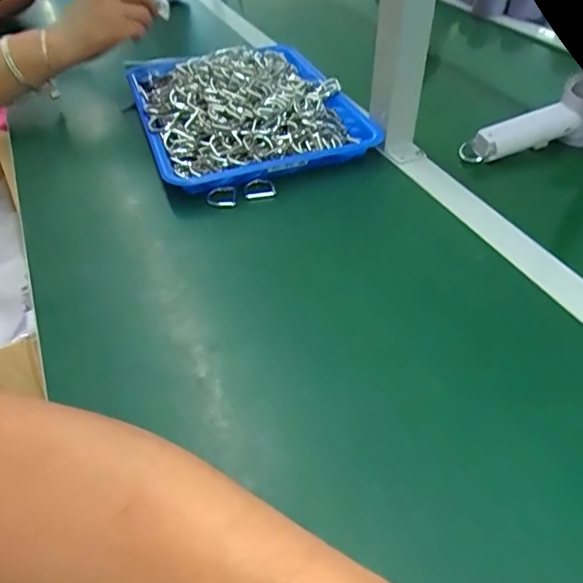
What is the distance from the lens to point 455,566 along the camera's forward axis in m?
0.38

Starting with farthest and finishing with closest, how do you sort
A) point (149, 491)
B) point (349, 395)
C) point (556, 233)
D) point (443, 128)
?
point (443, 128) → point (556, 233) → point (349, 395) → point (149, 491)

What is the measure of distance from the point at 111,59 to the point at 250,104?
220 millimetres

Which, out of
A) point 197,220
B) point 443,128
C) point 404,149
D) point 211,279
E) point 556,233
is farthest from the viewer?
point 443,128

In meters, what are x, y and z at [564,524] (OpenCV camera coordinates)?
(0.204, 0.174, 0.378)

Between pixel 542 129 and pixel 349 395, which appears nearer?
pixel 349 395

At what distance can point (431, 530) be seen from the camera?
38.1 cm

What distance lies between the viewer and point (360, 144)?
555mm

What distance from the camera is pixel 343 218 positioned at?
1.602ft

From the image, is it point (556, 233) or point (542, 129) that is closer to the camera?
point (542, 129)

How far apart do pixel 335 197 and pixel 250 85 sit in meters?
0.19

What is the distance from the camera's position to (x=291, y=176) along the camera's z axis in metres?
0.55

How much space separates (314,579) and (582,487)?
273mm

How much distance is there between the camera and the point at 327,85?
0.63 meters

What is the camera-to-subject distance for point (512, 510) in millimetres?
384

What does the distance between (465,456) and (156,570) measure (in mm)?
255

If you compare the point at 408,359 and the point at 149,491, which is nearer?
the point at 149,491

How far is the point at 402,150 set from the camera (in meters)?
0.57

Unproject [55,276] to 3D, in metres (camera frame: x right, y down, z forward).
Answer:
(-0.210, -0.013, 0.451)

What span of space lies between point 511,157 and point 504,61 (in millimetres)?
490

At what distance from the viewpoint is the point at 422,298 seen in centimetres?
43.0

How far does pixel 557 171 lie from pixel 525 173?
0.06 meters

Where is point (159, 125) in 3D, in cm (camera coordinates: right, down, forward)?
(-15.0, -18.8, 57.3)
